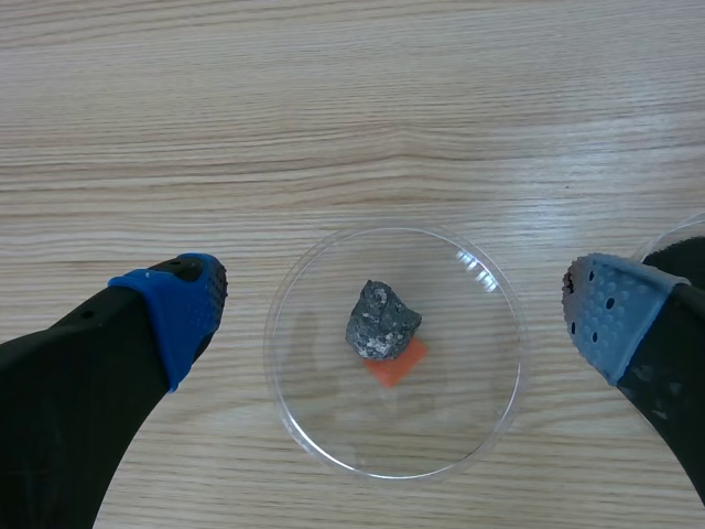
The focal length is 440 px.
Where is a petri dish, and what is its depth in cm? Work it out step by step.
Position in the image: (422, 429)
Opposite edges: (266, 352), (524, 352)
Span in pixels = 524 - 266 = 258 px
True span: about 9.7 cm
Depth = focal length * true span / span in pixels = 440 * 9.7 / 258 = 16.5 cm
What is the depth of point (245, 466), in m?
0.161
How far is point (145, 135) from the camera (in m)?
0.197
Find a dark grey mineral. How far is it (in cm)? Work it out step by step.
Position in the image: (382, 325)
Opposite edges: (362, 356), (397, 296)
Span in pixels = sqrt((397 - 362)^2 + (356 - 296)^2) = 69 px
True span: about 2.5 cm
Depth = focal length * true span / span in pixels = 440 * 2.5 / 69 = 15.9 cm
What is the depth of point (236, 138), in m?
0.190
